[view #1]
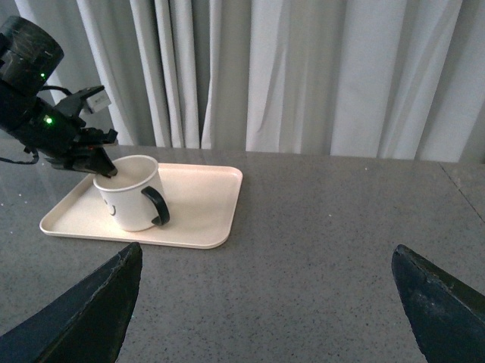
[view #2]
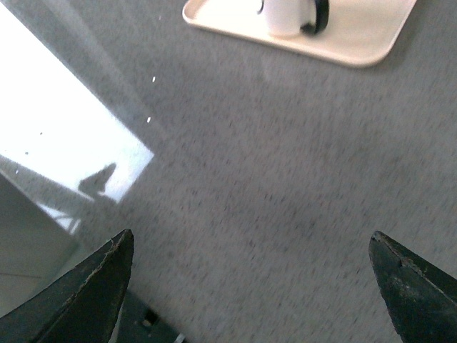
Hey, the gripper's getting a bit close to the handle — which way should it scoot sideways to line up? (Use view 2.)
Right
